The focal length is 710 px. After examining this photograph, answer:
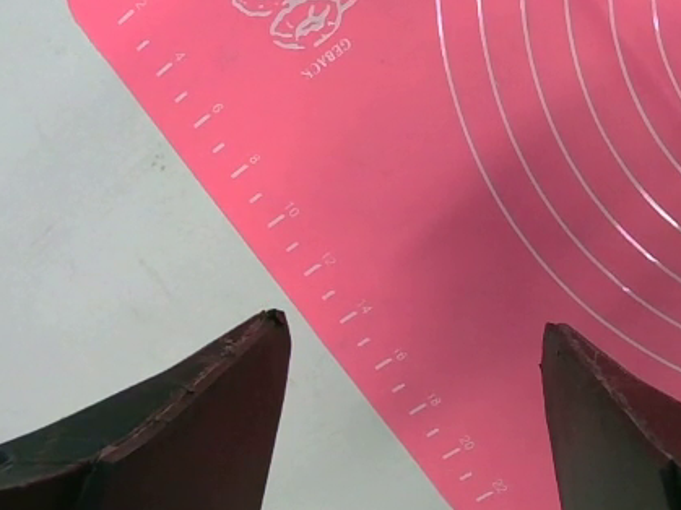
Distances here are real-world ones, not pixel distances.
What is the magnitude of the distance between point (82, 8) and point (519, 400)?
18.6 centimetres

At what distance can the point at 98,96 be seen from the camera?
23.7 cm

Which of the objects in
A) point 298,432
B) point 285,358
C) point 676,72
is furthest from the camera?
point 298,432

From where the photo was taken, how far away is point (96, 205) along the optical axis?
0.813 ft

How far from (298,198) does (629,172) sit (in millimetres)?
102

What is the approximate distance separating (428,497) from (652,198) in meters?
0.127

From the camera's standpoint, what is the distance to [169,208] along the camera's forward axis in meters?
0.241

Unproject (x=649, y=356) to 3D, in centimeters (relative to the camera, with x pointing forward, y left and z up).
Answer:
(20.9, -9.7, -3.2)

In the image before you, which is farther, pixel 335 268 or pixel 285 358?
pixel 335 268

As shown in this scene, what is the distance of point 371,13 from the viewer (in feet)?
0.676

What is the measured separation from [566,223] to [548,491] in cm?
9.3

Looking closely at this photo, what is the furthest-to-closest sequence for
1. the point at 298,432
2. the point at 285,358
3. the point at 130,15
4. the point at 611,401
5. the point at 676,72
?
the point at 298,432 > the point at 130,15 > the point at 676,72 > the point at 285,358 > the point at 611,401

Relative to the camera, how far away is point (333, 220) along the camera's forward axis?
8.89 inches

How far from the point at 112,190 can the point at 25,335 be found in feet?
0.223

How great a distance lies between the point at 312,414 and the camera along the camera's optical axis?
9.71 inches

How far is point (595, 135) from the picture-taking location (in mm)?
197

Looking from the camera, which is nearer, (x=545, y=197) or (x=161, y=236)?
(x=545, y=197)

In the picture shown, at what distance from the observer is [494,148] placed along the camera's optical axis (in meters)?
0.206

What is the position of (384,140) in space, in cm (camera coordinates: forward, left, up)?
(21.5, -1.4, 3.5)

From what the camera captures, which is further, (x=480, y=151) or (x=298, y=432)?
(x=298, y=432)

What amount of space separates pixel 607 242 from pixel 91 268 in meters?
0.173

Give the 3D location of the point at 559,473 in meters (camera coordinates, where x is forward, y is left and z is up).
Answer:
(0.122, -0.039, -0.039)

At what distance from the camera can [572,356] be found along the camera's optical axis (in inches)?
4.46
